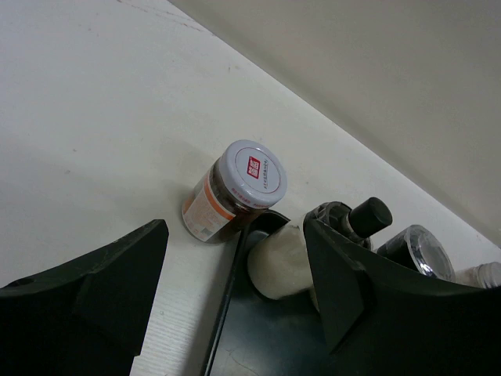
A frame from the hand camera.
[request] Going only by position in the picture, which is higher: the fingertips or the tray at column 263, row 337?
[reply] The fingertips.
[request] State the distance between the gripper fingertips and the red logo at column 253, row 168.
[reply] Roughly 107 mm.
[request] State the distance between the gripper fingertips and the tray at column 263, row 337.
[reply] Roughly 182 mm.
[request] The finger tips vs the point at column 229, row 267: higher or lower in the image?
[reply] Higher.
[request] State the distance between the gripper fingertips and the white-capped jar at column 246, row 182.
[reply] Roughly 91 mm.
